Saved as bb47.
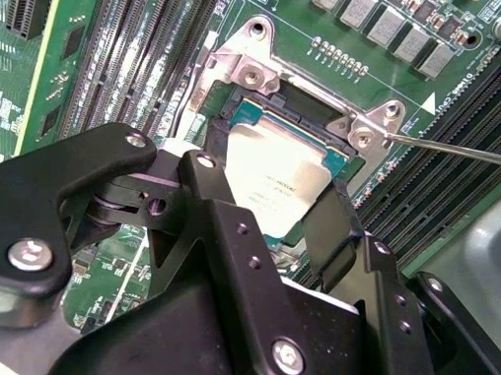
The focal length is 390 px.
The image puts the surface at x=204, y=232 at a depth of 8.6cm.
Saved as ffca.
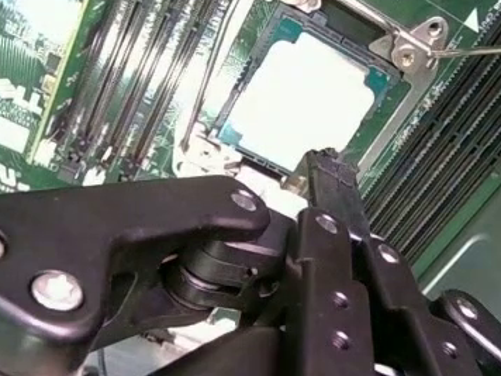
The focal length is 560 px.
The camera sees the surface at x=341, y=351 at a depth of 7.9cm.
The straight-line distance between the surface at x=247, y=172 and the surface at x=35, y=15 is 9.5cm.
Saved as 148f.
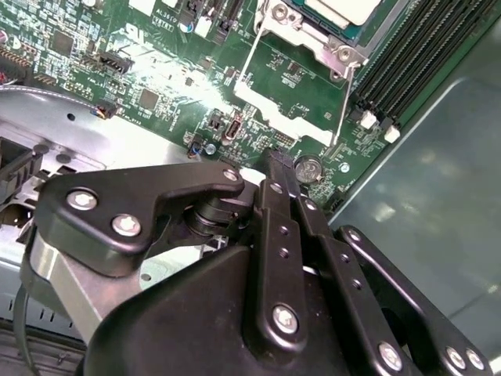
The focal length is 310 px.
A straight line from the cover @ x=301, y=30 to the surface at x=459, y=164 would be 11.5cm long.
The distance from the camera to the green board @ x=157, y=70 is 19.7cm.
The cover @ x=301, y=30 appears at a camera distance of 17.9cm.
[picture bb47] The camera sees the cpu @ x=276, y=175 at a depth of 14.5cm.
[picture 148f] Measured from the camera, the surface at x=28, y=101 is 22.2cm away.
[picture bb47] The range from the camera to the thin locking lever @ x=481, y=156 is 10.7cm.
